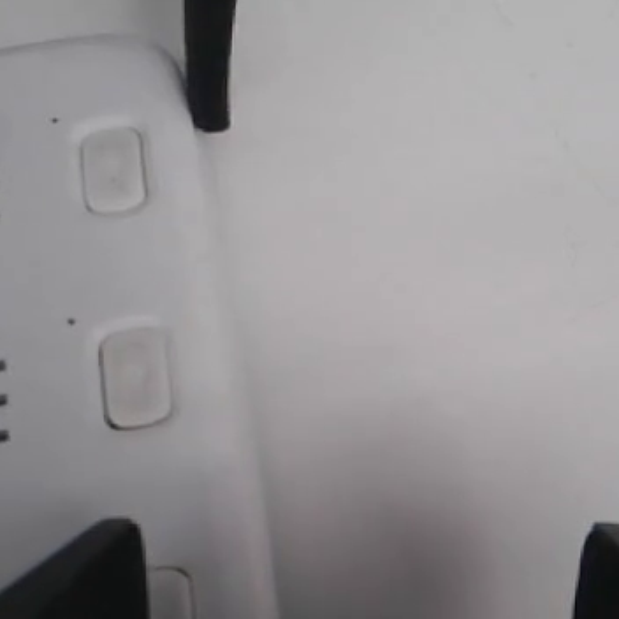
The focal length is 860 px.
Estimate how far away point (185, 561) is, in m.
0.14
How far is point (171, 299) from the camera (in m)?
0.15
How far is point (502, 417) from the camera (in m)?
0.17
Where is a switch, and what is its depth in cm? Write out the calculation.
Position in the image: (115, 189)
Opposite edges: (82, 174), (143, 168)
Span in the image = sqrt((143 - 82)**2 + (174 - 168)**2) = 61 px
Actual span ~ 1.1 cm
Distance from the camera = focal length * actual span / span in the image = 860 * 1.1 / 61 = 15.5 cm
